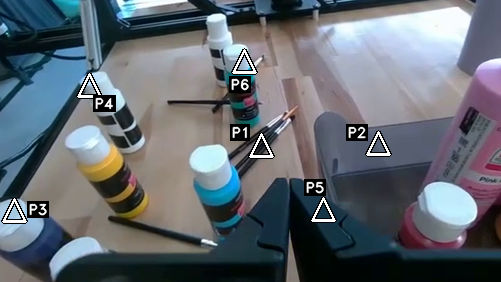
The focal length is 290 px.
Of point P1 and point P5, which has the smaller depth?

point P5

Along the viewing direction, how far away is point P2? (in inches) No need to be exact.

11

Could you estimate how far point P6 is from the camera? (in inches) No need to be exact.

12

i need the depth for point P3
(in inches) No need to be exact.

8

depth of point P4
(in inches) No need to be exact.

12

